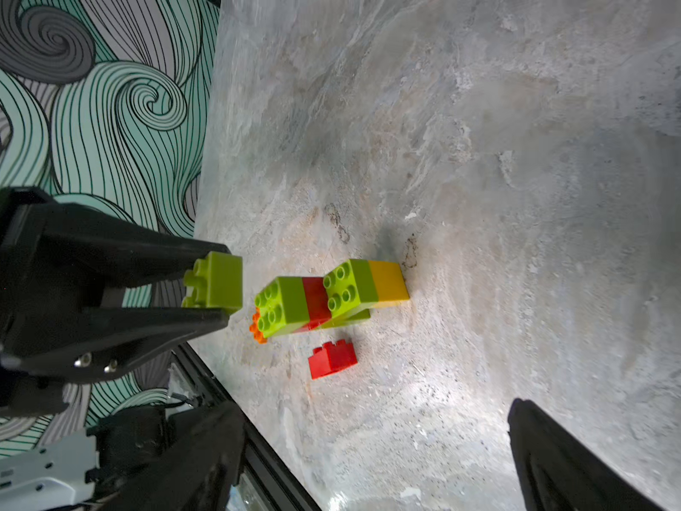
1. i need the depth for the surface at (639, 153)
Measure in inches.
~5.1 inches.
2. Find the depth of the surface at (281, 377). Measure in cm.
~36.4 centimetres.
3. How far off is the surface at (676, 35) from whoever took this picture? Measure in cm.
~12.2 centimetres.
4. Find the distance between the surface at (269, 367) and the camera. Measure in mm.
~385 millimetres.
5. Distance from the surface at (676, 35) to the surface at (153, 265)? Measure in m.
~0.316 metres.
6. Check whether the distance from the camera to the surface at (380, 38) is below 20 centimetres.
No.
